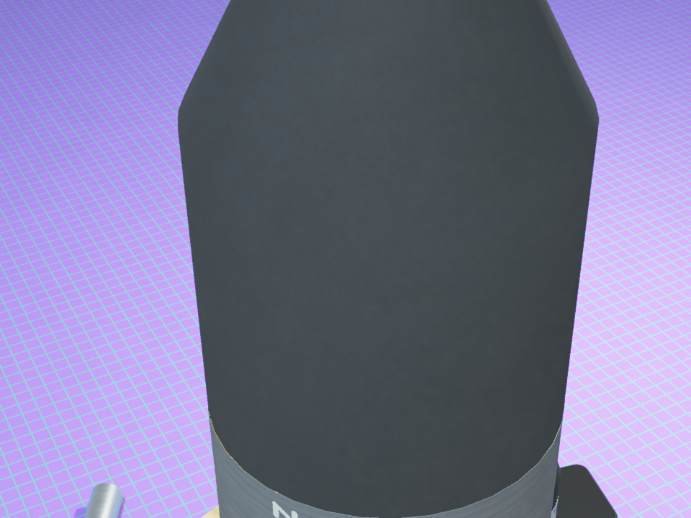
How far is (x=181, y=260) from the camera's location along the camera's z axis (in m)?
1.33

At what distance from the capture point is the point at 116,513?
994mm

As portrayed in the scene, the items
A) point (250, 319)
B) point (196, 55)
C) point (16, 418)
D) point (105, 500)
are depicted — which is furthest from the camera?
point (196, 55)

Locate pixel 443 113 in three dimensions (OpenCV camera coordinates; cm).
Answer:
(1.7, -2.6, 21.0)

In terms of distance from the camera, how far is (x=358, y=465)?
24.7cm

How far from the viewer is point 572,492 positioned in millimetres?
1015

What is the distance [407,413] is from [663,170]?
130.1 centimetres

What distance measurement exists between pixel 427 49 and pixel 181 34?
167.6 cm

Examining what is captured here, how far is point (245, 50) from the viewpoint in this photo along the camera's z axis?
0.22m

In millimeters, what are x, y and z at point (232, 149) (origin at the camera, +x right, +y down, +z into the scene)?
(-21, -21, 222)

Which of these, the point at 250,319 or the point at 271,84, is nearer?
the point at 271,84

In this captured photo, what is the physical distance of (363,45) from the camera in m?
0.21

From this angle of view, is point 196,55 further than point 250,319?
Yes

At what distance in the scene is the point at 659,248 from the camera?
133.2cm

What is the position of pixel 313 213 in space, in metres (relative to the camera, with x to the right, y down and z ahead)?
(-0.006, -0.008, 0.214)

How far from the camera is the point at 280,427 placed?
250 mm

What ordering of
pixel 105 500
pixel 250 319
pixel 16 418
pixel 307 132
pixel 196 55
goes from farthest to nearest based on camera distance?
pixel 196 55 > pixel 16 418 > pixel 105 500 > pixel 250 319 > pixel 307 132

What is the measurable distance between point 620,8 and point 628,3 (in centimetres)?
2.7

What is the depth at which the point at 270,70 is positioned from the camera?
21.6 cm

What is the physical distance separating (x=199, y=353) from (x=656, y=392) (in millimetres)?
452

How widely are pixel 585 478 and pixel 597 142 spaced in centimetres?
62.3

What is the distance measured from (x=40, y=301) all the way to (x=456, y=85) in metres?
1.11

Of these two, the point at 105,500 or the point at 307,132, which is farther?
the point at 105,500
